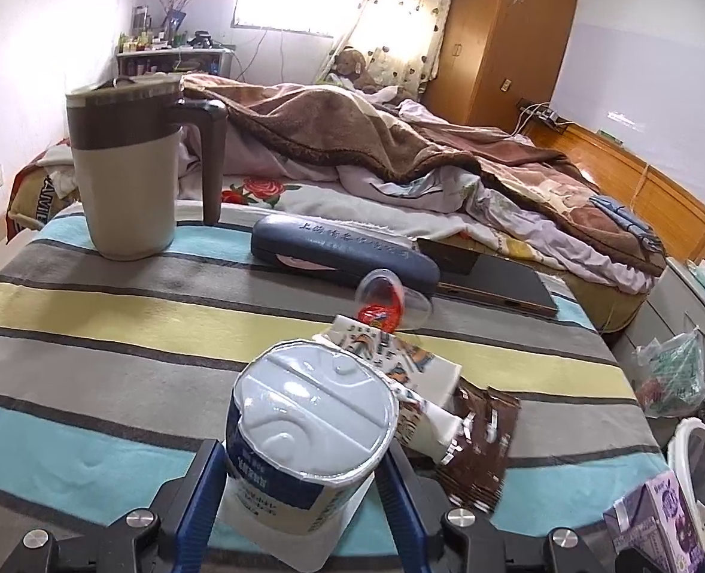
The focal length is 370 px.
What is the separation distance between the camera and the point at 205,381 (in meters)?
0.176

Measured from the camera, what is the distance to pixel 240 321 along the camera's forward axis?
0.720ft

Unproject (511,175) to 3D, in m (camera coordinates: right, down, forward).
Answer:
(0.629, -0.453, 1.317)

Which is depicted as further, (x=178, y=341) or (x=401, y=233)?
(x=401, y=233)

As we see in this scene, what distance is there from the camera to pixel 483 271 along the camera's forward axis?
0.349 m

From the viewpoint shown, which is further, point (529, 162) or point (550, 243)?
point (529, 162)

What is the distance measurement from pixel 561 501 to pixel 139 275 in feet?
1.042

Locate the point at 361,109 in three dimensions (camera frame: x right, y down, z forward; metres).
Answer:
(0.035, -0.455, 0.870)

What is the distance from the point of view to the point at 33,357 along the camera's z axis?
14.9cm

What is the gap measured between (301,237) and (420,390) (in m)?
0.143

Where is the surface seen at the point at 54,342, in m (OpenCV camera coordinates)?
(-0.174, 0.026, 0.163)

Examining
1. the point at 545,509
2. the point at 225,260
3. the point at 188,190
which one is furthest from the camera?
the point at 188,190

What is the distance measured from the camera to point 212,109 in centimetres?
20.7

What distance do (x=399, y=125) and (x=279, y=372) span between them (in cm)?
97.0

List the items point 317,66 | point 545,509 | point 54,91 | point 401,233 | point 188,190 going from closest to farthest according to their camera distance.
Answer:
point 545,509 → point 188,190 → point 401,233 → point 54,91 → point 317,66

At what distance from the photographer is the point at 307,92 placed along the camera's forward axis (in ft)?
2.557

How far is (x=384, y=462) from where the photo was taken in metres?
0.100

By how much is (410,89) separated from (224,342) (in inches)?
110.23

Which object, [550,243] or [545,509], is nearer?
[545,509]

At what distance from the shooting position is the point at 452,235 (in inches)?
29.76

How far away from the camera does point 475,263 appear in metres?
0.356

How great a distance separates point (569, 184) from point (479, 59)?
1.116 m

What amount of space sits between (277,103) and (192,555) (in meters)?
0.885
